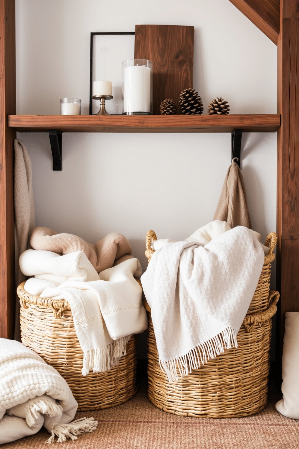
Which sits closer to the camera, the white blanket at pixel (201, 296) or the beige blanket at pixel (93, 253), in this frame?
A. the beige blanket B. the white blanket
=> B. the white blanket
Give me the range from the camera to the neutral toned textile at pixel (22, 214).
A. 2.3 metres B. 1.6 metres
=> A. 2.3 metres
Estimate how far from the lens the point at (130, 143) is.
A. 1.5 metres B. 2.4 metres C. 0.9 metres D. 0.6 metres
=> B. 2.4 metres
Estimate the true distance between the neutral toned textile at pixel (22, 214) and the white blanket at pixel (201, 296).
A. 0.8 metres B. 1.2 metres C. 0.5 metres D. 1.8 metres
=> A. 0.8 metres
